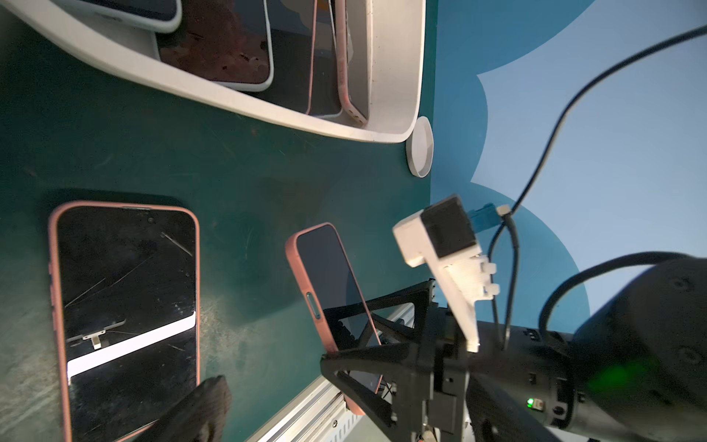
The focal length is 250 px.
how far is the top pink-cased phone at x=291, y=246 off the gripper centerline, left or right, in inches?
Roughly 1.8 in left.
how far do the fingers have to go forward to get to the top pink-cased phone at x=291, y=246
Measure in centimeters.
Looks like 10.3 cm.
